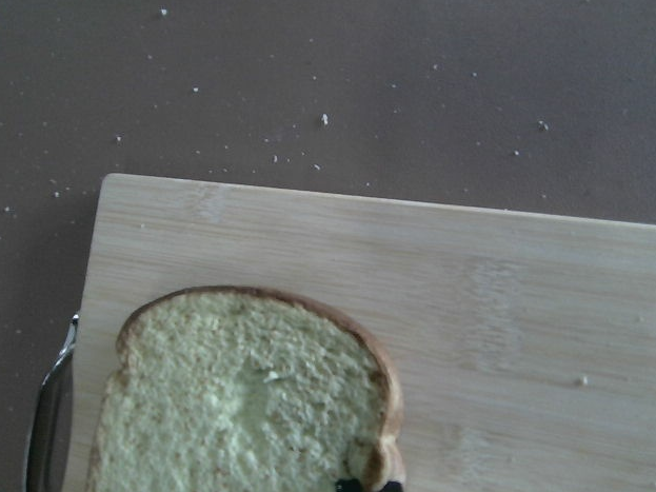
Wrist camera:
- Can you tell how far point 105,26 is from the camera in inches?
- 9.3 in.
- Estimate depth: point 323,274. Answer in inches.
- 7.2 in.
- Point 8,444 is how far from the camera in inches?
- 8.9 in.
